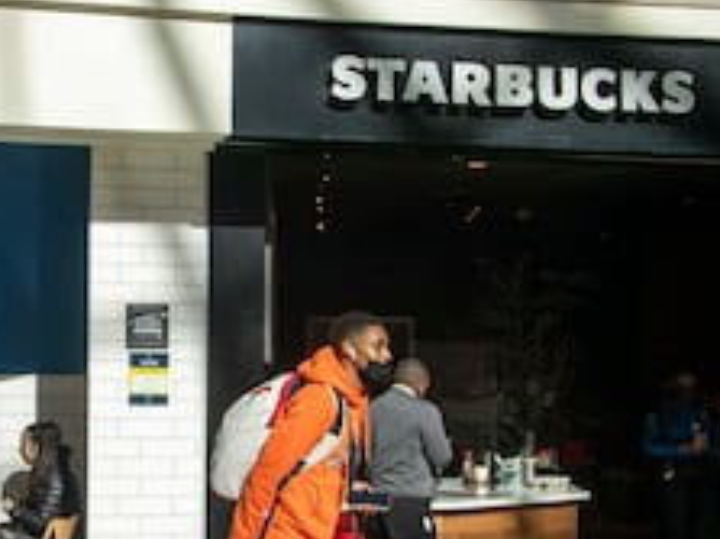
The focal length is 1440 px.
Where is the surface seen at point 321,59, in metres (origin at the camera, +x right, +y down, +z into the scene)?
(-0.21, -1.04, 7.38)

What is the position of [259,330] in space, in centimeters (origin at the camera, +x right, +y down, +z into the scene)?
(-52, 32, 750)

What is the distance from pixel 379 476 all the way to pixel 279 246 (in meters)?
9.41

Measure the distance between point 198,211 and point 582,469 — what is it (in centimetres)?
926

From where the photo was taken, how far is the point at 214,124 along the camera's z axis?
7210mm

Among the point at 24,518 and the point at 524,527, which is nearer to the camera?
the point at 24,518

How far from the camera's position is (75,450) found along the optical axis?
26.5 ft

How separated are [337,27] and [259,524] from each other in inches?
136

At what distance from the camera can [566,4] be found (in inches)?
304

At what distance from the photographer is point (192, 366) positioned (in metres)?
7.38

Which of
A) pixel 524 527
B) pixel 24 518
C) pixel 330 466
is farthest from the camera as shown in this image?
pixel 524 527

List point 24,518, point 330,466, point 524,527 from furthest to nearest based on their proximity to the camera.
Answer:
point 524,527
point 24,518
point 330,466

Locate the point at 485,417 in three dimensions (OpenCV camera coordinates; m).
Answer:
(1.38, 1.66, 16.20)

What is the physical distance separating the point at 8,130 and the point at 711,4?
3.69 meters

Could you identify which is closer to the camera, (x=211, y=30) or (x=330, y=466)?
(x=330, y=466)

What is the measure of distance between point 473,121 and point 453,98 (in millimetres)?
154

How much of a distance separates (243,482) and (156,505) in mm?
2690

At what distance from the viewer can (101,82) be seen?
7.05 metres

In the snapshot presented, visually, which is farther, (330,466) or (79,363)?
(79,363)

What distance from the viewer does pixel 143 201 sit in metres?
7.45

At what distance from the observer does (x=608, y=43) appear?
7.81 m

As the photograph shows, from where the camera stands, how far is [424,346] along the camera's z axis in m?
16.5

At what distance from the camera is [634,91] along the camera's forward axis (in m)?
7.76
